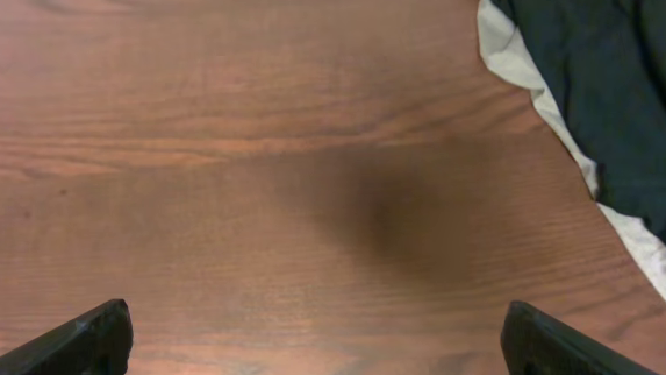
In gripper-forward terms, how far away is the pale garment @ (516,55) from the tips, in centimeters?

30.7 centimeters.

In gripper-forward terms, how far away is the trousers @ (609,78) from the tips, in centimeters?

26.5 centimeters.

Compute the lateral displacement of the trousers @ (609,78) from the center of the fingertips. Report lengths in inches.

Right 10.0 inches.

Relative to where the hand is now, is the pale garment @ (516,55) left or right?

Right.

